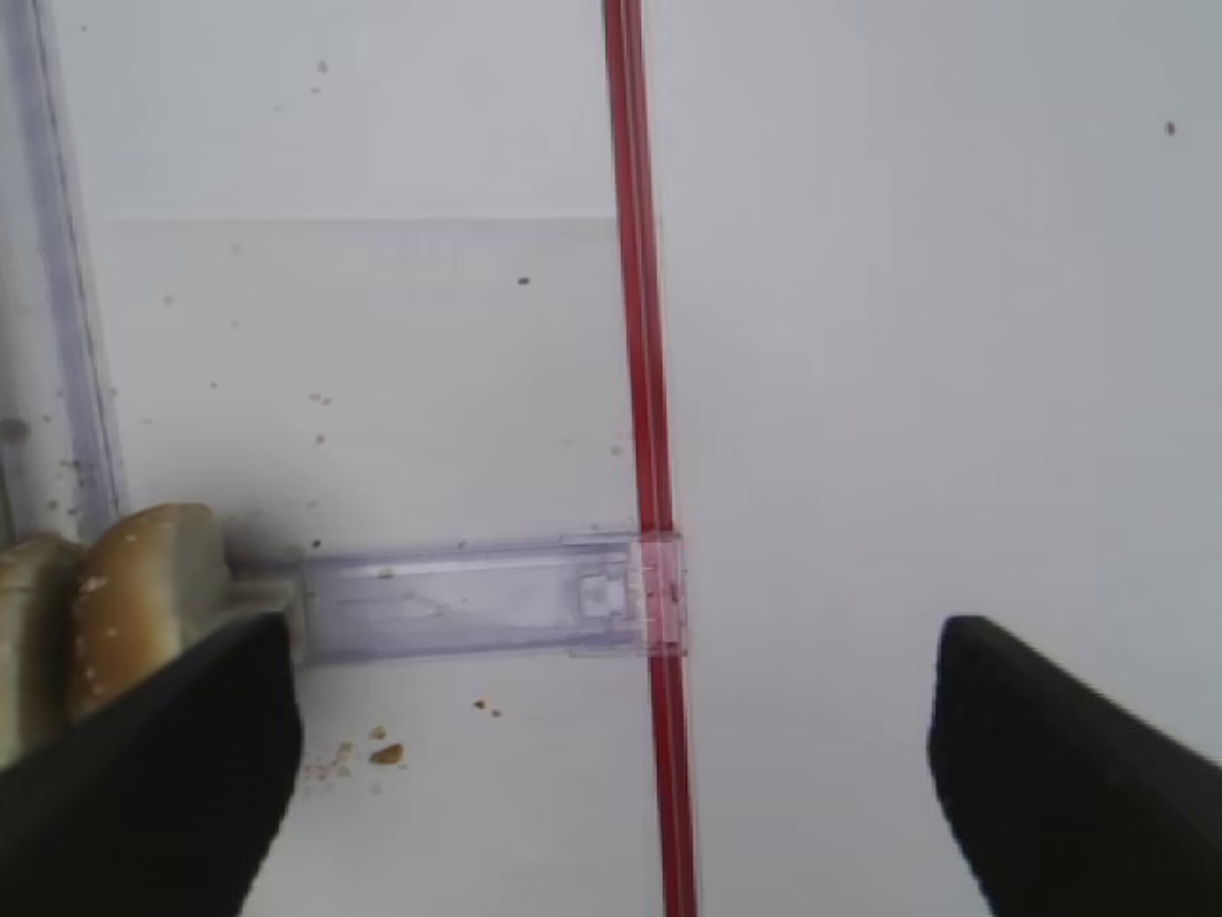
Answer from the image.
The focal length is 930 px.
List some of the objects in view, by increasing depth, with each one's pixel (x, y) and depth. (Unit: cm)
- bread bun: [157, 581], 20.8 cm
- bread bun: [39, 575], 21.2 cm
- clear plastic strip: [31, 35], 25.9 cm
- clear plastic strip: [600, 595], 28.7 cm

